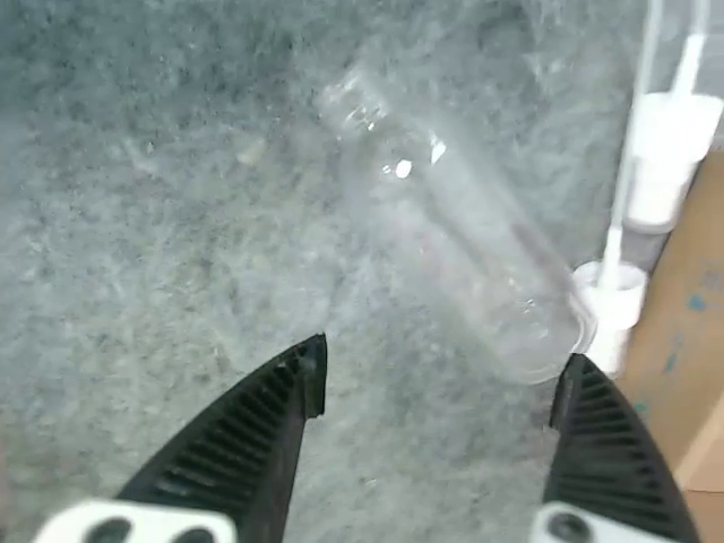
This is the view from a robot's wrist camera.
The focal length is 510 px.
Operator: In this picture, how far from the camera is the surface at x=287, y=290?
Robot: About 19 cm.
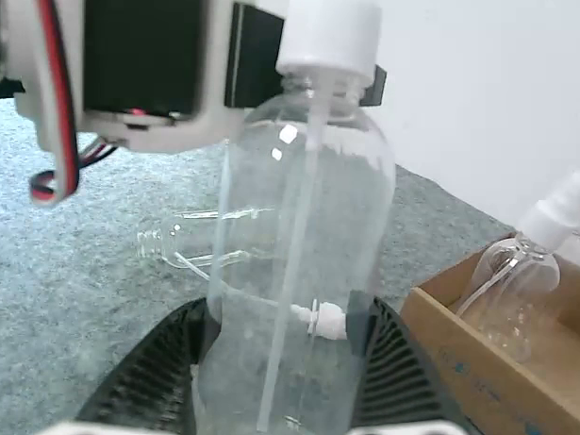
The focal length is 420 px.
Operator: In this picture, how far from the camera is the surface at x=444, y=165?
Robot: About 54 cm.
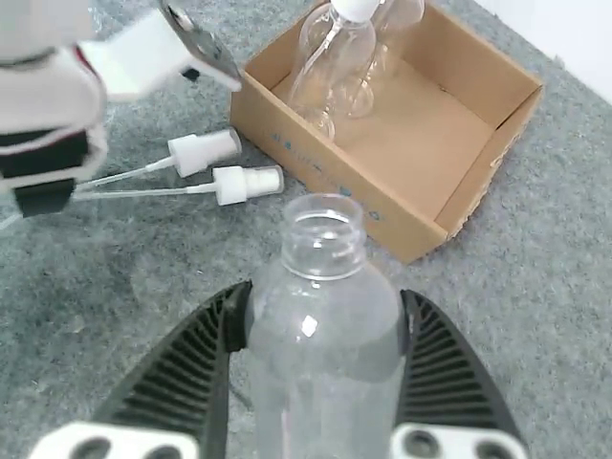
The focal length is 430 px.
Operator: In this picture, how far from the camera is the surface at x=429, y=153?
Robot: About 33 cm.
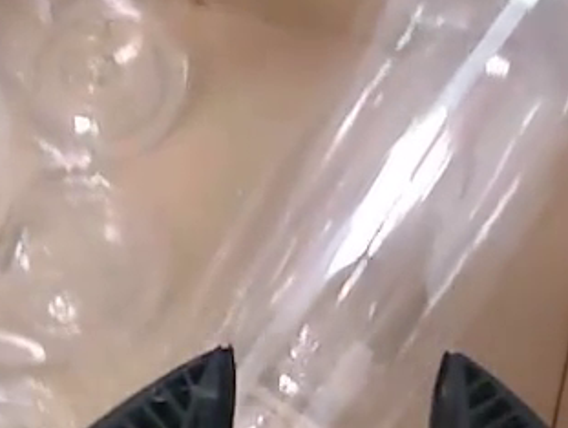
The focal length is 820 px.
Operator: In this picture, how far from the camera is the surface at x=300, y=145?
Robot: About 19 cm.
